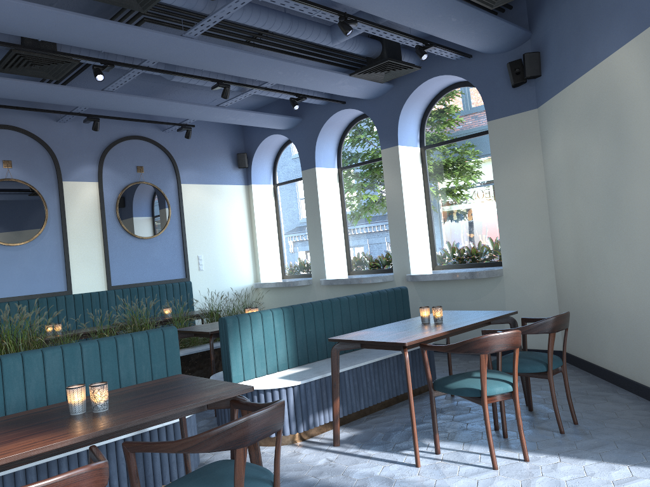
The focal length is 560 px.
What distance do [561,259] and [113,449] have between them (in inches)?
179

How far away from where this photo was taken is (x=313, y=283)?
340 inches

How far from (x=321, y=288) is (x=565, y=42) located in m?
4.78

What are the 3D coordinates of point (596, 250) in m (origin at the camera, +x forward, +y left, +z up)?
(4.94, -2.39, -0.06)

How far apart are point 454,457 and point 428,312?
1107 mm

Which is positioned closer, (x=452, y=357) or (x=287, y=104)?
(x=452, y=357)

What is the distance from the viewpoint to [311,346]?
4740 millimetres

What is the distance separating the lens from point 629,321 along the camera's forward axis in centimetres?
450

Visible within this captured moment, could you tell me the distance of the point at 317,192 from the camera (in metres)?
8.48

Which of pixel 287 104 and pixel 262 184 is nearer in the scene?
pixel 287 104

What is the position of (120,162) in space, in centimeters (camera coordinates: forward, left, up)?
(817, 297, 118)

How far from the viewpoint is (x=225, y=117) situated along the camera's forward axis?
784 centimetres

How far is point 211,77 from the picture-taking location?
266 inches

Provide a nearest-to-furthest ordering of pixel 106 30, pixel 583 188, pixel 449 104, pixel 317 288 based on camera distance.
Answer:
pixel 106 30 < pixel 583 188 < pixel 449 104 < pixel 317 288

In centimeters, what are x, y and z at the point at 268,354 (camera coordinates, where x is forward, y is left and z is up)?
(442, 44, -88)

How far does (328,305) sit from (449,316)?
105 cm

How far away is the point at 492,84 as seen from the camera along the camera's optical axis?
20.8ft

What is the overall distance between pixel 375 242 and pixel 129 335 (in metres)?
5.15

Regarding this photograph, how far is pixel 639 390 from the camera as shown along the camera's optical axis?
441 cm

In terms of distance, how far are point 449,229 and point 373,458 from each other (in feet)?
14.1

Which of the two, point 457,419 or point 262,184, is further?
point 262,184

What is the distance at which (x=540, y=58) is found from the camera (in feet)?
18.9

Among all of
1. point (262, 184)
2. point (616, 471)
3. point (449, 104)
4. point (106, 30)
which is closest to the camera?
point (616, 471)
